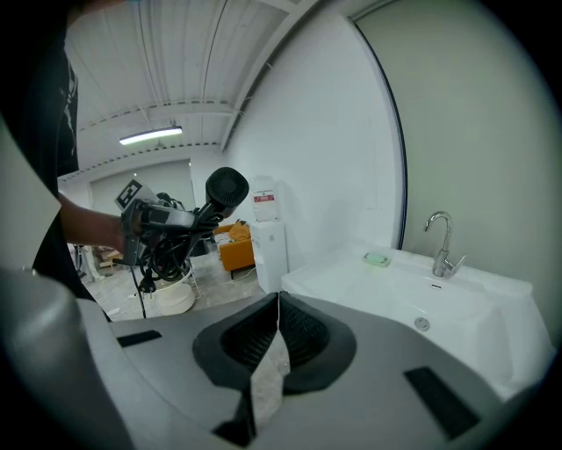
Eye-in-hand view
Prompt: How far does the sink counter @ (334, 272) lie from the point of view of this shot?
Response: approximately 54.3 cm

Prompt: Depth estimate for the hair dryer @ (226, 188), please.
Response: approximately 20.9 cm

Prompt: Distance between the surface at (217, 256) and the sink counter @ (334, 272) please
Response: approximately 256.8 cm

Prompt: Say which is more distant from the camera: the surface at (217, 256) or the surface at (314, 173).
Response: the surface at (217, 256)

Prompt: Is the surface at (171, 167) less than 600 cm out from the lens? Yes or no?
Response: yes

Prompt: Camera distance of the surface at (310, 132)?
Response: approximately 83.9 cm

Prompt: the surface at (189, 142) further than 630 cm from cam
Yes or no?
Response: no

Prompt: which one closer to camera, the surface at (213, 254) or the surface at (351, 271)?
Response: the surface at (351, 271)

